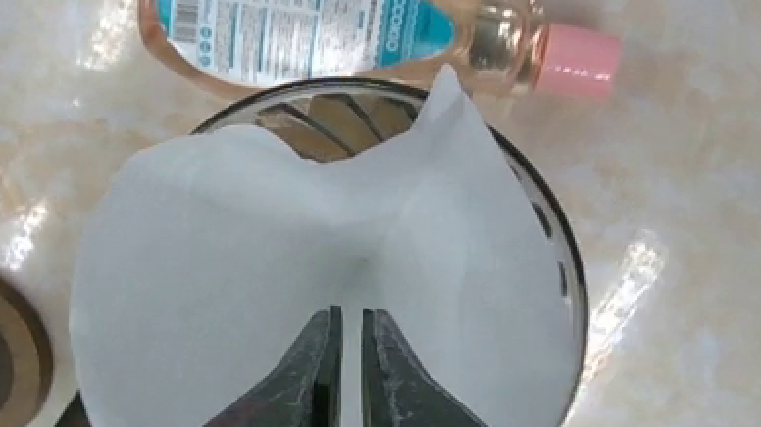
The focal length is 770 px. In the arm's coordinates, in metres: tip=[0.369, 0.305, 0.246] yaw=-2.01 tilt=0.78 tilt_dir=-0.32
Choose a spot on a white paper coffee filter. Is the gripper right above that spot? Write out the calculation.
White paper coffee filter: at (220, 237)
Where the gripper would land: (412, 216)
Offset right in the image ≈ -0.027 m
Offset up in the image ≈ 0.015 m (measured in the arm's xy plane; from this camera angle, the point appears below the landing spot)
Image right, in the arm's axes = (cos(yaw), sin(yaw)) = (cos(-2.01), sin(-2.01)) = (-0.425, -0.905)
Image up, in the arm's axes = (-sin(yaw), cos(yaw)) = (0.905, -0.425)
Move = offset right × image right + offset up × image up = -0.027 × (-0.425, -0.905) + 0.015 × (0.905, -0.425) = (0.025, 0.018) m
New position = tip + move = (0.369, 0.305) + (0.025, 0.018) = (0.394, 0.323) m
Distance to move = √(0.025² + 0.018²) = 0.031 m
Lined up (within 0.02 m)? 0.031 ≥ 0.02, so no
